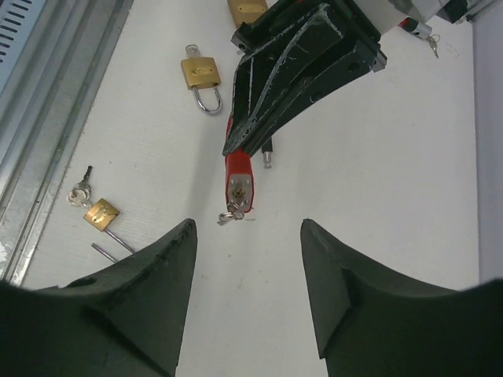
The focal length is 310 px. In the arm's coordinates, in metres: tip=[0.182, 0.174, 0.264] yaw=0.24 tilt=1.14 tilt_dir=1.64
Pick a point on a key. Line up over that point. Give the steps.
Key: at (233, 210)
Spot straight below the gripper: (180, 247)
Error right in the image: about 0.008 m
Error up in the image: about 0.017 m
Image right, in the arm's axes = (cos(yaw), sin(yaw)) = (cos(0.24), sin(0.24)) = (0.971, 0.238)
Image up, in the arm's axes = (-sin(yaw), cos(yaw)) = (-0.238, 0.971)
Move = error right * image right + error up * image up = 0.008 * (0.971, 0.238) + 0.017 * (-0.238, 0.971) = (0.004, 0.018) m
Target = tip + move = (0.182, 0.174) + (0.004, 0.018) = (0.186, 0.192) m
Length of the move = sqrt(0.004^2 + 0.018^2) = 0.018 m
Lined up before moving (within 0.02 m)? 0.018 < 0.02, so yes
